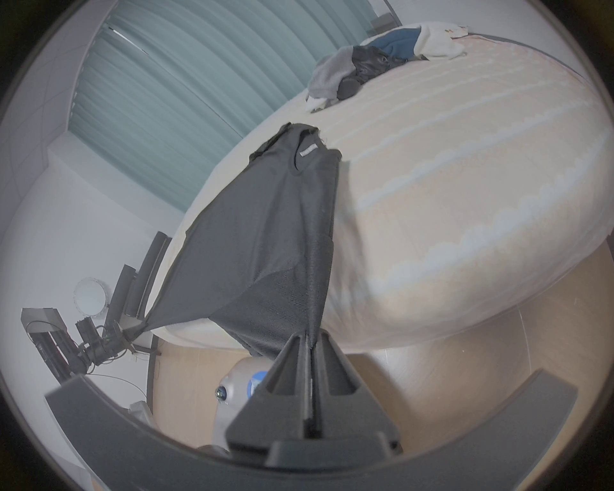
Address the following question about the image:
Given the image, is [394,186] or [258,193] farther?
[258,193]

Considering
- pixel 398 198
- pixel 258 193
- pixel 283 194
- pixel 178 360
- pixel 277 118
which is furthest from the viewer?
pixel 178 360

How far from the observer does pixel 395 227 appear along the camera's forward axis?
12.0 cm

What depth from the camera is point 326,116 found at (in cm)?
33.4

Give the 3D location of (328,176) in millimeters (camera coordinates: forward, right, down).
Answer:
(184, 26, -81)

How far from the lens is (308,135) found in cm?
30.1

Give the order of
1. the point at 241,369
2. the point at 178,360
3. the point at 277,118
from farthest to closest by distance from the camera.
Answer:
the point at 178,360, the point at 277,118, the point at 241,369

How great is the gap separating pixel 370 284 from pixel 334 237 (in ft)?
0.183

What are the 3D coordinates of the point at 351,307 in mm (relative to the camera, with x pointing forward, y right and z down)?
(131, 38, 52)

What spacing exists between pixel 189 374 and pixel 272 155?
149.8 cm

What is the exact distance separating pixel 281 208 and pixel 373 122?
0.199m

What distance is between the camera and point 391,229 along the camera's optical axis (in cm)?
12.1

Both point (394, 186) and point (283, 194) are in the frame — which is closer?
point (394, 186)

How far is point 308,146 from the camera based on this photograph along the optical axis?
0.895 feet

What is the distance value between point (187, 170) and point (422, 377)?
2566 millimetres

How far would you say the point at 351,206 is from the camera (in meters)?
0.157

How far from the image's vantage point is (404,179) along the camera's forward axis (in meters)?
0.132

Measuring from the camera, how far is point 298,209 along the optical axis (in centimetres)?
19.6

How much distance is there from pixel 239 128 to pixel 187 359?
210.5 centimetres

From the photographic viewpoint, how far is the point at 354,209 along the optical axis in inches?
6.04

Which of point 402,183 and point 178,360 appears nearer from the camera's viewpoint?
point 402,183

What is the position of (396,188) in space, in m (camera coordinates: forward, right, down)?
(0.134, 0.081, -0.052)

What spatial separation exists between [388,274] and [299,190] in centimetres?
15.5
